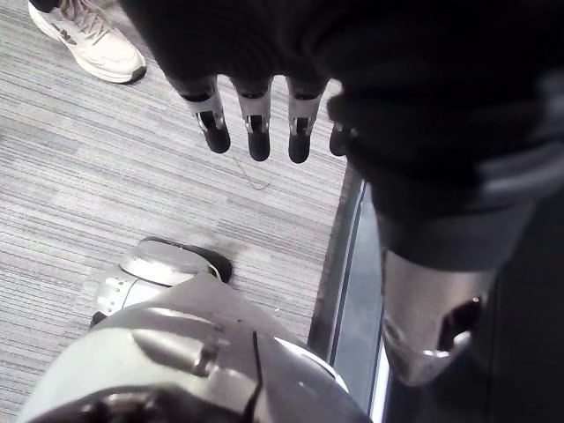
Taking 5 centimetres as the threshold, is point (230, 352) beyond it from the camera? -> yep
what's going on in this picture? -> a robot's black and silver fingers hang over a striped grey floor, with a shiny robot body part below and someone's shoe in the top left corner.
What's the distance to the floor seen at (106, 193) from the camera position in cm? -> 53 centimetres from the camera.
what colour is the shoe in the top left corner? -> white or cream, with a dark sole edge
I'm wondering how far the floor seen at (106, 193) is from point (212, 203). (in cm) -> Around 20 centimetres.
